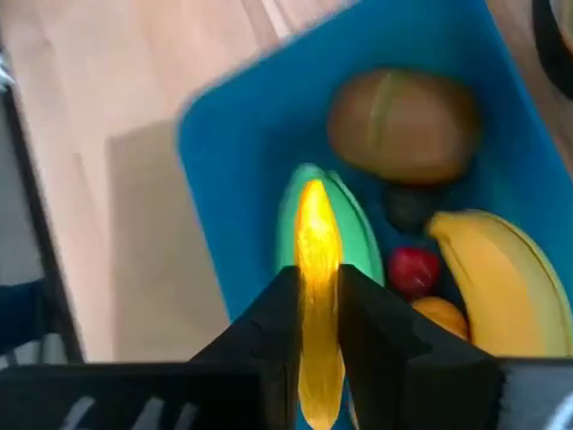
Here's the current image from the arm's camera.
The green pepper is how far from the camera? 16.7 centimeters
Of the two, the dark berry at (x=410, y=210) and the banana, which is closest to the camera? the banana
Compare the depth of the brown kiwi and the red berry at (x=411, y=270). Which is farther? the red berry
what's the real distance the red berry at (x=411, y=270) to the dark berry at (x=410, y=210) 2.6 centimeters
Estimate how far the green pepper at (x=356, y=244) lies from the banana at (x=500, y=281) in the physical scene. 5.7 centimeters
Does the red berry at (x=411, y=270) measure less than 1 centimeter from side to side? (yes/no) no
